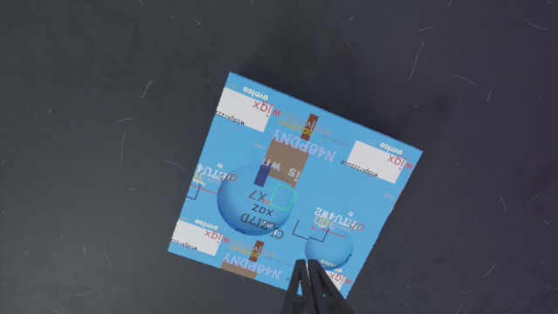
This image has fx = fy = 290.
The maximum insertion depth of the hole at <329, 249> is 0.4 centimetres.
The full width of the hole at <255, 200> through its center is 5.0 centimetres.
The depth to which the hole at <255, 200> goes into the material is 0.6 centimetres.
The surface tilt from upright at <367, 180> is 90 deg.
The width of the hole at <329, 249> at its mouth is 3.3 centimetres.
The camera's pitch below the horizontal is 76 deg.
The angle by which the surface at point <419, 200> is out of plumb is 90 deg.
